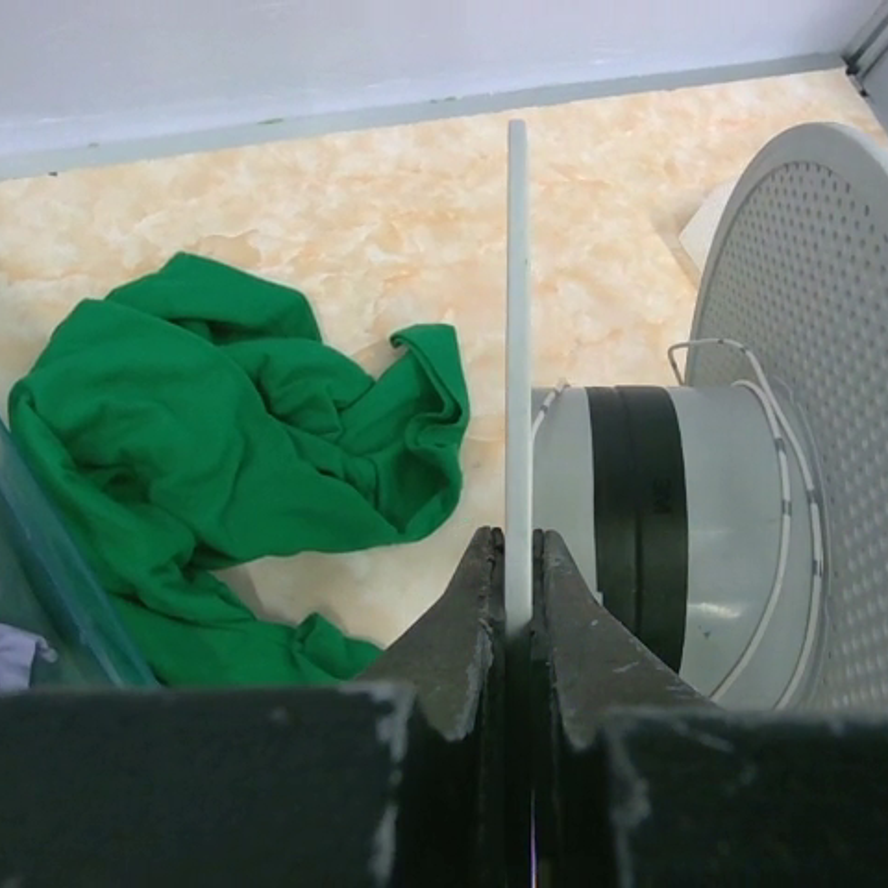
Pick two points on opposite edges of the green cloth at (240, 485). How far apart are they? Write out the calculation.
Physical span ~ 20.1 cm
Edges: (12, 422), (422, 536)
Span in the image = sqrt((422 - 12)**2 + (536 - 422)**2) = 426 px
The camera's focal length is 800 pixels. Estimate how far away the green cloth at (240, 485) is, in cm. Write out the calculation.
Distance = focal length * physical span / span in the image = 800 * 20.1 / 426 = 37.7 cm
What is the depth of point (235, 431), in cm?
39.9
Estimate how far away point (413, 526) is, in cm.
44.0
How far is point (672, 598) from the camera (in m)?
0.157
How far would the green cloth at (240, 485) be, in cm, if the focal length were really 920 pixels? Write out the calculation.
Distance = focal length * physical span / span in the image = 920 * 20.1 / 426 = 43.4 cm
